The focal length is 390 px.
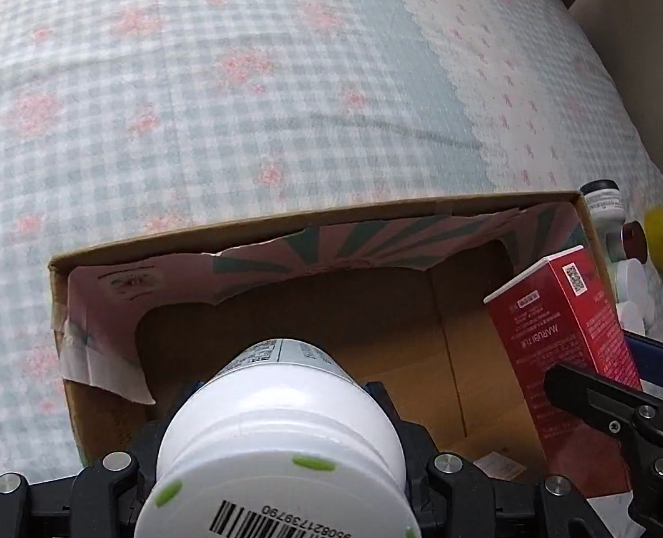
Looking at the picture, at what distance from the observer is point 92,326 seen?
13.8cm

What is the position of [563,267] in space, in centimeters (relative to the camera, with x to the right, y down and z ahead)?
(9.4, -0.2, 13.6)

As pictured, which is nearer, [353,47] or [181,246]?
[181,246]

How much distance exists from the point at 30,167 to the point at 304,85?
8.60 inches

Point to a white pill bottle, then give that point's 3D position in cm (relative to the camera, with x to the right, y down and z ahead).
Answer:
[277,510], at (-0.9, 4.2, 5.8)

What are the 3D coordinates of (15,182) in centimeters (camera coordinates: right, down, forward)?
(-21.8, -6.7, 19.9)

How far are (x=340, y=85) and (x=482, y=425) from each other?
0.294 metres

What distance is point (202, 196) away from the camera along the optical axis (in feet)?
0.791

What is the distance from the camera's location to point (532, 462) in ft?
0.639

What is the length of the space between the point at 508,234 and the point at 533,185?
4.15 inches

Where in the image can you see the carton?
[565, 347]

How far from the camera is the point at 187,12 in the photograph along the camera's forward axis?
0.885 feet

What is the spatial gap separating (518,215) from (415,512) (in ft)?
0.697

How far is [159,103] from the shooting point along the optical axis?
0.245 m

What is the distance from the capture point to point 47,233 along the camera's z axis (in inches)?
7.93

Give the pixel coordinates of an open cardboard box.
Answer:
(316, 210)

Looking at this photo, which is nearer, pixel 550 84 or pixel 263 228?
pixel 263 228

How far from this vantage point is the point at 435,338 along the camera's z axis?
272mm

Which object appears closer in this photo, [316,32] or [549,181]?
[316,32]

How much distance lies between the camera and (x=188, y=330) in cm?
21.5
